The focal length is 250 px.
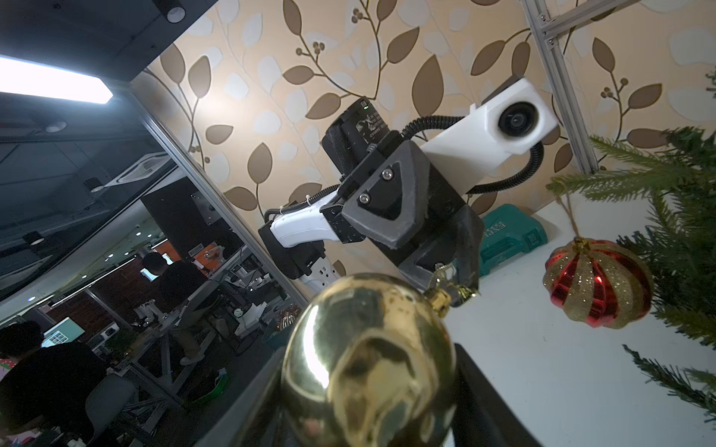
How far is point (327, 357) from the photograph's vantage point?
0.075m

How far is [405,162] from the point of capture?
0.532ft

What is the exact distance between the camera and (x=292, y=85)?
2.331ft

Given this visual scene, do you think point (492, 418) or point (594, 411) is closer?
point (492, 418)

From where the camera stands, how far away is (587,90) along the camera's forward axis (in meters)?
0.685

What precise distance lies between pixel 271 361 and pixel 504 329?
0.609 metres

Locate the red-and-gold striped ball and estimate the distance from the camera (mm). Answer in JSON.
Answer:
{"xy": [599, 284], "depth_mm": 212}

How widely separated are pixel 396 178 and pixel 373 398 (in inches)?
5.11

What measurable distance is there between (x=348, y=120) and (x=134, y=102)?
74.6cm

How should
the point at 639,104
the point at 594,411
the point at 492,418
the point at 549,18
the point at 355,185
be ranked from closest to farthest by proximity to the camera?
the point at 492,418 → the point at 355,185 → the point at 594,411 → the point at 639,104 → the point at 549,18

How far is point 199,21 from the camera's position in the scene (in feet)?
2.092

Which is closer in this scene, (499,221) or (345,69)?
(345,69)

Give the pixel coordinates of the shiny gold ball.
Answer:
[371,360]

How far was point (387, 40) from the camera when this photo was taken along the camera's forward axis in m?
0.693

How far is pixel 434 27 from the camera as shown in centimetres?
69.0

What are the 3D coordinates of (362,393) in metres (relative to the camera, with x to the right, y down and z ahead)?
(0.000, 0.046, 0.071)

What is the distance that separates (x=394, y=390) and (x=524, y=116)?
18.4cm

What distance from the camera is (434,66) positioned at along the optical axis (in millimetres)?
719

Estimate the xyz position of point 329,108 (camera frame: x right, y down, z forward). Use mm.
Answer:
(-98, -304, 737)
